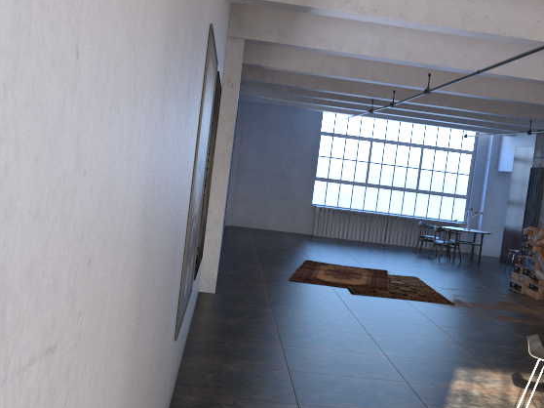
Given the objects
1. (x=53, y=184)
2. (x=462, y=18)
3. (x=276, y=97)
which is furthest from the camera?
(x=276, y=97)

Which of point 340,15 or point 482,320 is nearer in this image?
point 340,15

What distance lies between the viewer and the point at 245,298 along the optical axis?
38.7ft

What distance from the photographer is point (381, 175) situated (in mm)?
25141

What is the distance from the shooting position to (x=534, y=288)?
15731 millimetres

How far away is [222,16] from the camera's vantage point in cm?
834

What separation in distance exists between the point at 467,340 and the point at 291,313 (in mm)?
2234

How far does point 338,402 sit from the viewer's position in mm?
6901

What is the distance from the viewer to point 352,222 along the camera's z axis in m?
24.8

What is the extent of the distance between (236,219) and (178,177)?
67.8 ft

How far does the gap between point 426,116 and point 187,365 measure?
15.0 metres

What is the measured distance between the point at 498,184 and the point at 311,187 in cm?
546

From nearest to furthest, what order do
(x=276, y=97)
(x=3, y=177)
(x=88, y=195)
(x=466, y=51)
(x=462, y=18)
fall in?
(x=3, y=177), (x=88, y=195), (x=462, y=18), (x=466, y=51), (x=276, y=97)

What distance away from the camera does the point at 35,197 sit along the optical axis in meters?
1.14

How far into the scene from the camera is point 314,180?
24944 millimetres

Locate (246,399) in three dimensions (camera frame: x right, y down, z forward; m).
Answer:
(-0.20, 1.52, 6.71)

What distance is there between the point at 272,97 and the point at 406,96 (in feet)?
15.1

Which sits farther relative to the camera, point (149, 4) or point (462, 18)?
point (462, 18)

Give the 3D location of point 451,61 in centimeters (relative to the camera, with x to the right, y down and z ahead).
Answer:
(247, -195, 1181)

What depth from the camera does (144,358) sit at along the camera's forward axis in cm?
337

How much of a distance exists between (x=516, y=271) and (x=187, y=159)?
1340 centimetres

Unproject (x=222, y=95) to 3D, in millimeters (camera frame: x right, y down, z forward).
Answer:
(-658, -1463, 11782)
